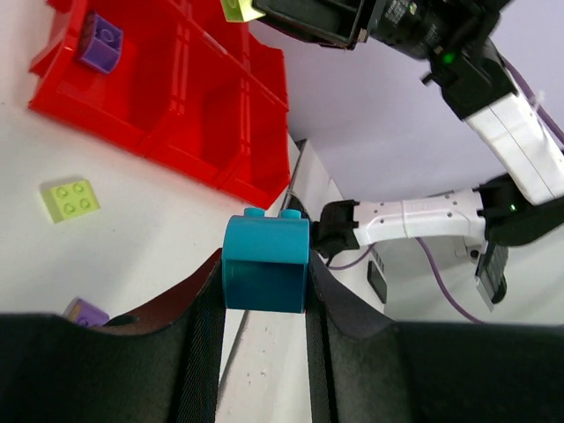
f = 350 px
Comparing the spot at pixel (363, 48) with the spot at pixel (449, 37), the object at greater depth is the spot at pixel (363, 48).
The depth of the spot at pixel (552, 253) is 1.040 m.
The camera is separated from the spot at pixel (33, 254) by 0.302 m.
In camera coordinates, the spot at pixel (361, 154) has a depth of 0.829 m.
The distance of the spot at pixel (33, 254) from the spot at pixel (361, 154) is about 0.693 m.
